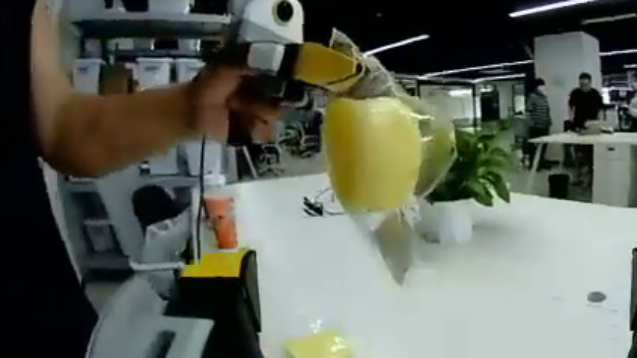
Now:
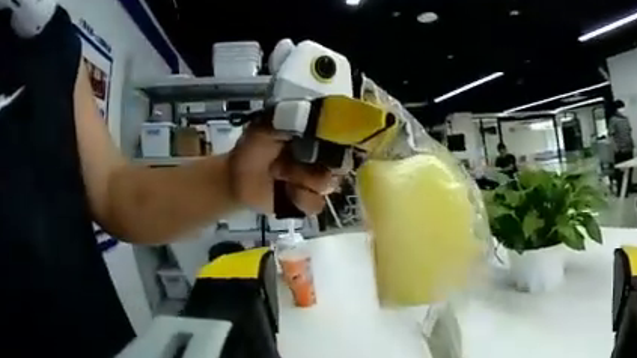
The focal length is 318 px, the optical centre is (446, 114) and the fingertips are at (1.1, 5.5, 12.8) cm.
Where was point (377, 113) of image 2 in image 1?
[347, 62]
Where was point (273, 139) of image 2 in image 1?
[236, 74]
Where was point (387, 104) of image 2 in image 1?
[357, 55]
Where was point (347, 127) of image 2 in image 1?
[319, 70]
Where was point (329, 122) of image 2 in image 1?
[304, 65]
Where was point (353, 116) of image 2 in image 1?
[325, 62]
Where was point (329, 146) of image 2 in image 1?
[295, 85]
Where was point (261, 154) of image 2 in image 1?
[221, 87]
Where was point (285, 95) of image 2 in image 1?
[254, 36]
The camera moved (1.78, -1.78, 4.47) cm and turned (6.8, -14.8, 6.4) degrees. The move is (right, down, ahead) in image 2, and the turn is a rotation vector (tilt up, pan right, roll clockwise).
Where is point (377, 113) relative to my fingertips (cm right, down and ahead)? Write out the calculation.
Match in image 1: (347, 62)
Lens distortion: too large to triangulate
Depth ≈ 16.5 cm
Right of the camera = (x − centre x) × depth / focal length = (377 − 446) × 16.5 / 318 = -3.6 cm
Down from the camera = (y − centre y) × depth / focal length = (113 − 114) × 16.5 / 318 = -0.1 cm
Offset = (right, down, depth) − fingertips = (-3.6, -0.1, 16.5) − (1.1, 5.5, 12.8) = (-4.7, -5.6, 3.7) cm
Is that point where the fingertips would close? no
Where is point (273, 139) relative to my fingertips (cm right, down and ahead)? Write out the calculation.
Match in image 1: (236, 74)
Lens distortion: too large to triangulate
Depth ≈ 24.0 cm
Right of the camera ≈ -14.6 cm
Down from the camera ≈ 2.1 cm
Offset = (right, down, depth) − fingertips = (-14.6, 2.1, 24.0) − (1.1, 5.5, 12.8) = (-15.7, -3.4, 11.2) cm
Is that point where the fingertips would close? no
